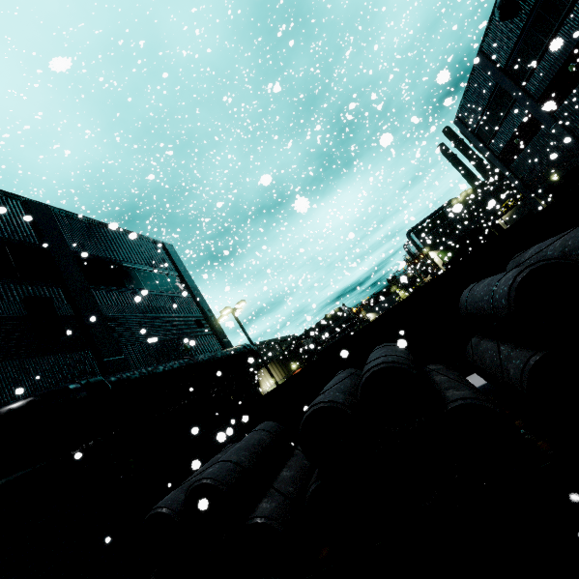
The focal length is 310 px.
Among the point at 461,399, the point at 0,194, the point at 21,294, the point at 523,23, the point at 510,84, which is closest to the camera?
the point at 461,399

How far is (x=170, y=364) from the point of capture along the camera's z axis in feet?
37.1

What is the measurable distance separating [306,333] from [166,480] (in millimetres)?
68024

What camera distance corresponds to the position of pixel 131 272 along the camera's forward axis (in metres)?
15.8

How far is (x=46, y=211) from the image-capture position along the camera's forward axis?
12.9 metres

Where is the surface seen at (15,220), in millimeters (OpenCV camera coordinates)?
(-10252, -2544, 11559)

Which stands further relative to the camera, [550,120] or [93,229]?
[550,120]

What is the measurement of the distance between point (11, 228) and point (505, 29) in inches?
1150

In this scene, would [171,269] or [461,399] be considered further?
[171,269]

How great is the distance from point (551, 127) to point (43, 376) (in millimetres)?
31316

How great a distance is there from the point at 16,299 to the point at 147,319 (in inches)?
200

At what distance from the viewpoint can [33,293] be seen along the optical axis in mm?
10252

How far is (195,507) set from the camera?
4383mm

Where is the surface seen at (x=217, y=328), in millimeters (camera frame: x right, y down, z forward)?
(-4400, 2385, 18689)

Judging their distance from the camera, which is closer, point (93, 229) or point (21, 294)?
point (21, 294)

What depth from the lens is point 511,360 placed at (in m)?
3.51

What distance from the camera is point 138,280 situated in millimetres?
15762

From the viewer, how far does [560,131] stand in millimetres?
21157

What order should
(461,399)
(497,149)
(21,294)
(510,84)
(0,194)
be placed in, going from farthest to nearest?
1. (497,149)
2. (510,84)
3. (0,194)
4. (21,294)
5. (461,399)

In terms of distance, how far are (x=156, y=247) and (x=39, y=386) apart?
11.9 meters

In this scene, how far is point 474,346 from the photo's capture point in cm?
502

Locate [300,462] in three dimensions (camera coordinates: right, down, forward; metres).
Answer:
(0.18, 3.00, 5.31)

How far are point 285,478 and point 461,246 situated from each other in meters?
74.9
